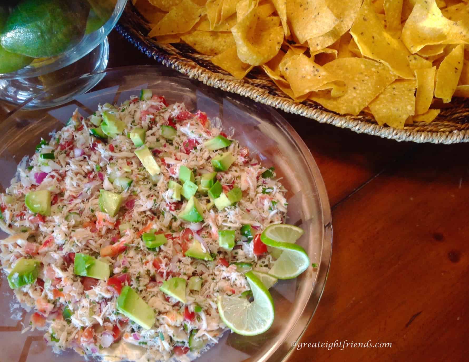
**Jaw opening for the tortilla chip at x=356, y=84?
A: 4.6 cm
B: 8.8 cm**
A

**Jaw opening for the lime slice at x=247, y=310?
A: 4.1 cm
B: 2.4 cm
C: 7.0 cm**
A

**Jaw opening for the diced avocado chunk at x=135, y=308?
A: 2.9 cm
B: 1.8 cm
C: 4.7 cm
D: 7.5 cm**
B

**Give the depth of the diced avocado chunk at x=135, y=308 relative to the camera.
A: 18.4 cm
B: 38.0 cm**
B

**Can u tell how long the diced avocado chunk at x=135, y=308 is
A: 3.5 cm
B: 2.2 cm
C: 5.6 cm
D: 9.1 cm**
A

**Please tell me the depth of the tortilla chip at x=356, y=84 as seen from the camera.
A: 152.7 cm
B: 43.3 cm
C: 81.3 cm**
B

